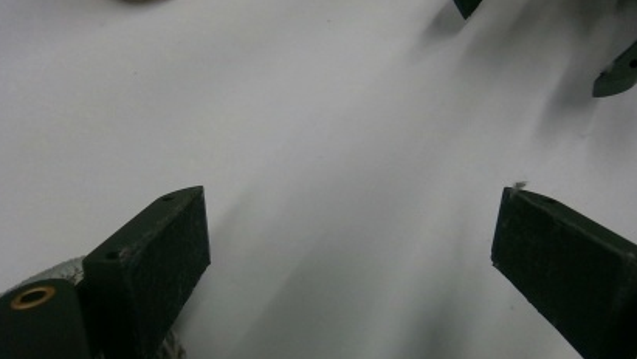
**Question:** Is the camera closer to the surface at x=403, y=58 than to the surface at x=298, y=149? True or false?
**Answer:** False

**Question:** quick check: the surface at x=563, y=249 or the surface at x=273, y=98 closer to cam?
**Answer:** surface at x=563, y=249

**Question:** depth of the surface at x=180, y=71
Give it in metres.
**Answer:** 0.19

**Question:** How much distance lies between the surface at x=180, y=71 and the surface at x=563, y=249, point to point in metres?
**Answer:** 0.19

